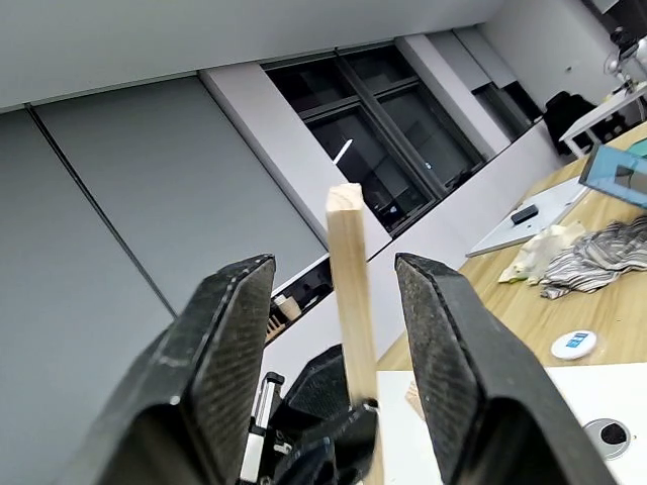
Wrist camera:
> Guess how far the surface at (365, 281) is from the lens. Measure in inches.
4.4 inches
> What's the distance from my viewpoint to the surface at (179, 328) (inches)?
2.4 inches
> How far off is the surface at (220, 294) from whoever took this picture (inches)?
2.7 inches
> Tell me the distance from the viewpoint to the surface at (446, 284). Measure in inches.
2.8 inches
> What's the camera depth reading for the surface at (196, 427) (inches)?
2.2 inches
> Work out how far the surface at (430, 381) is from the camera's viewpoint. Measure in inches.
2.8 inches
